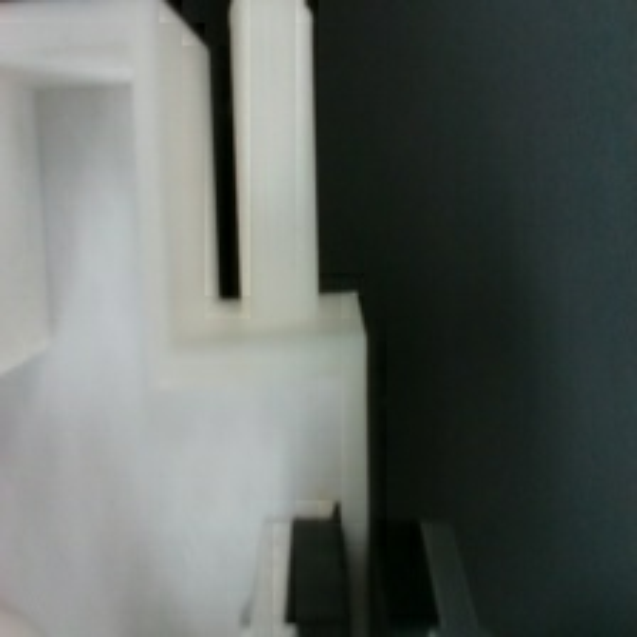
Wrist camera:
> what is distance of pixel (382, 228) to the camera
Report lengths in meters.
0.099 m
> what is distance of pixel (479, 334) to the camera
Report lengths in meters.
0.100 m
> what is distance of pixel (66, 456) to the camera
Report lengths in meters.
0.112 m
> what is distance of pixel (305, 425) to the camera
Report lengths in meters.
0.109 m
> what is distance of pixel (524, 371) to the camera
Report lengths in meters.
0.100 m
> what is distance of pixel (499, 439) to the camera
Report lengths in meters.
0.101 m
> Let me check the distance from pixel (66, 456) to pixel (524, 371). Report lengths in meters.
0.110 m
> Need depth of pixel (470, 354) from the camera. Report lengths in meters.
0.100 m
